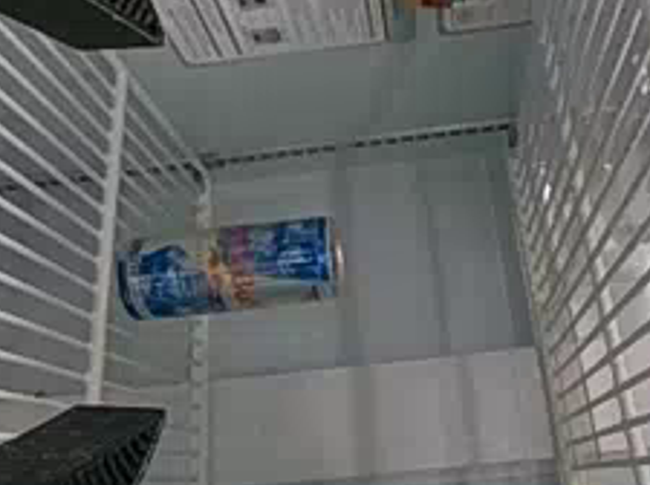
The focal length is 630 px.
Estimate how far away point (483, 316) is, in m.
0.529
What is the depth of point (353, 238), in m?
0.563
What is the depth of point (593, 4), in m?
0.286
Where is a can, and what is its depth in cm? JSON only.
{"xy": [261, 264], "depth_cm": 37.2}
